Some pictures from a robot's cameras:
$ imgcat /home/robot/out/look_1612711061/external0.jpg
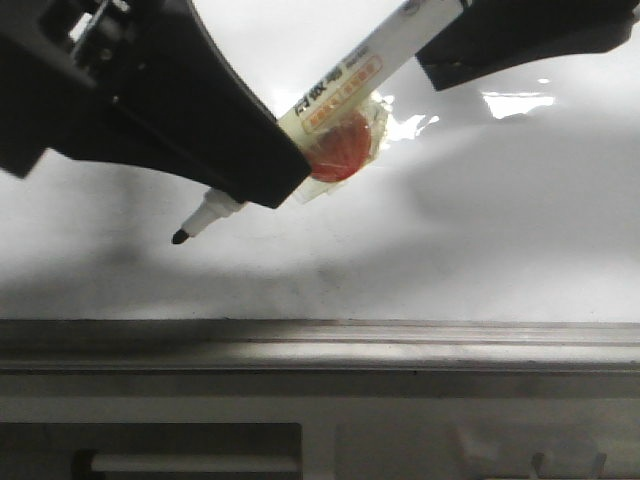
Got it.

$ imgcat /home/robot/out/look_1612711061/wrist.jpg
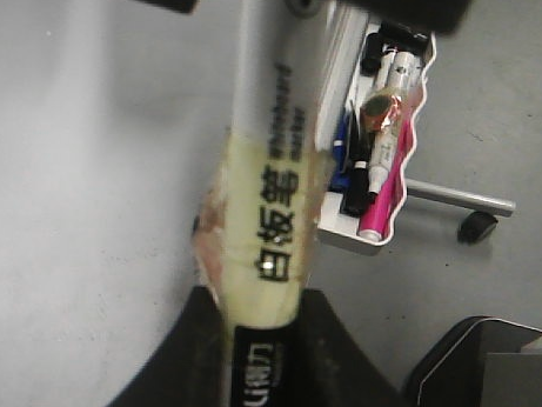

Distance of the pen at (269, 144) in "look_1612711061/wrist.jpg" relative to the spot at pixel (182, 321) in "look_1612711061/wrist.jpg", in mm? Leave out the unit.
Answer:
34
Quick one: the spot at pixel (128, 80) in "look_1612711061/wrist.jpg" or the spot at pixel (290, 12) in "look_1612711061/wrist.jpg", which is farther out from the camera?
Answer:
spot at pixel (128, 80) in "look_1612711061/wrist.jpg"
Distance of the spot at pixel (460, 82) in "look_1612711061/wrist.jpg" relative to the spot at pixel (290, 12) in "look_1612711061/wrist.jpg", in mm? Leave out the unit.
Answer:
1216
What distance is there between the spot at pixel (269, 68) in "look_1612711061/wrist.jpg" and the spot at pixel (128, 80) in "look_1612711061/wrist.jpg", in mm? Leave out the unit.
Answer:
113
